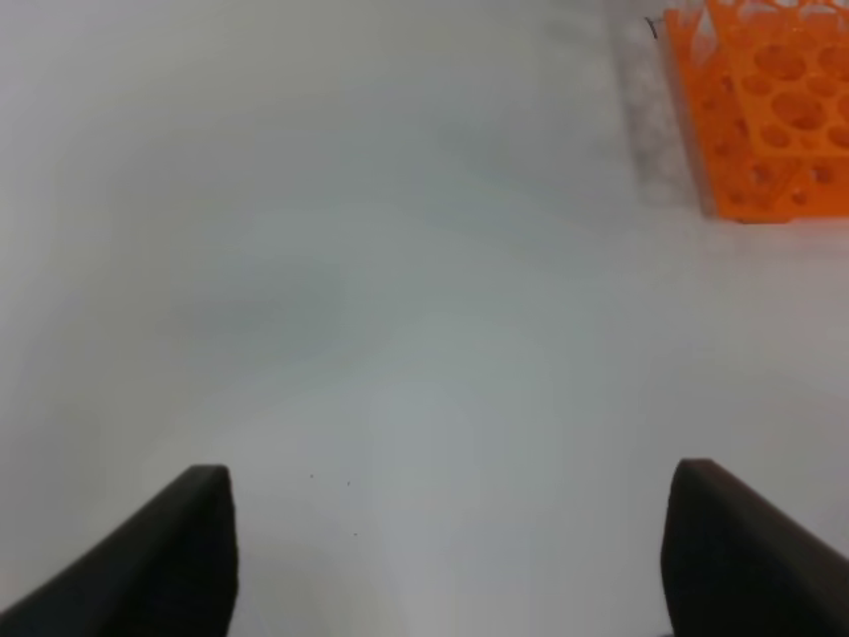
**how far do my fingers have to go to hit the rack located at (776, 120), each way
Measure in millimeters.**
171 right, 10 up, 311 forward

